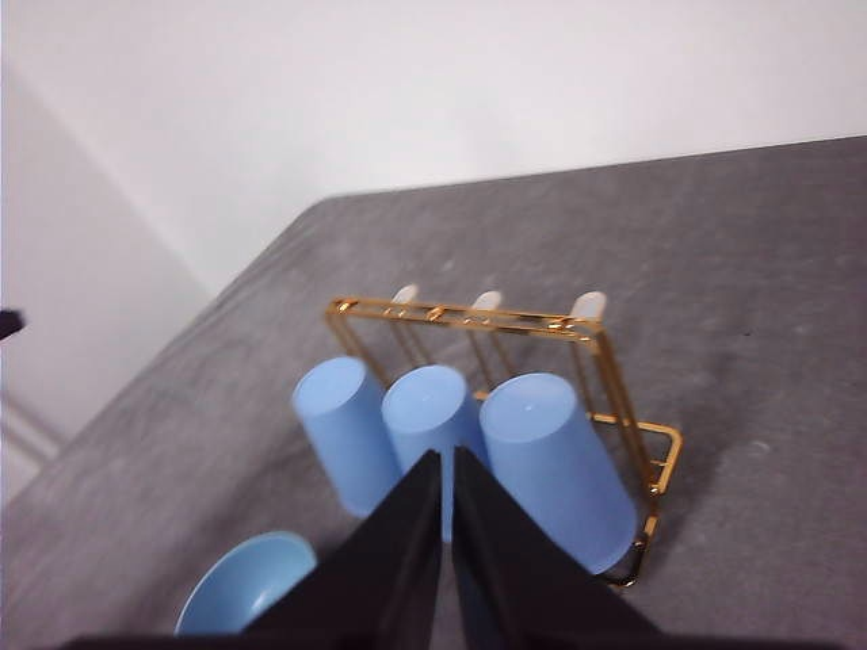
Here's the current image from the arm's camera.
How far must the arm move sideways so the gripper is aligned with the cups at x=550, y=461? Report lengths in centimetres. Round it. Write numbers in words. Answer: Right by six centimetres.
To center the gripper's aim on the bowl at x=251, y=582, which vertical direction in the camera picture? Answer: Down.
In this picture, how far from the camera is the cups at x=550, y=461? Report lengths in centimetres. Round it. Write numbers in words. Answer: Thirty-three centimetres.
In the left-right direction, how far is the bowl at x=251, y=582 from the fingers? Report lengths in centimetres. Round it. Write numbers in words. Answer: Left by sixteen centimetres.
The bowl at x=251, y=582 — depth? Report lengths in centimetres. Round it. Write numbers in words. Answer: Forty-nine centimetres.
